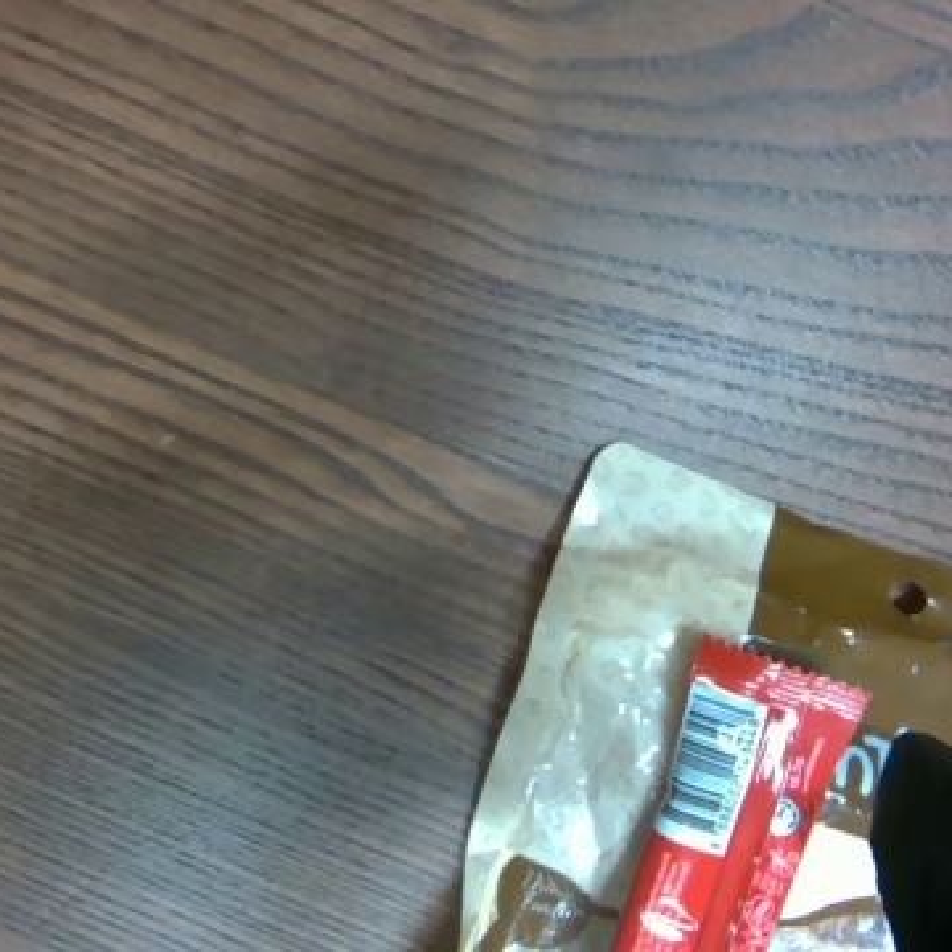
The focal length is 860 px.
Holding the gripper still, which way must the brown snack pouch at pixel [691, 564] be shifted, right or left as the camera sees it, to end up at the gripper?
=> left
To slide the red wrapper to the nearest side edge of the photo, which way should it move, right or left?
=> right
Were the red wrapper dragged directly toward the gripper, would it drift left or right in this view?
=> left
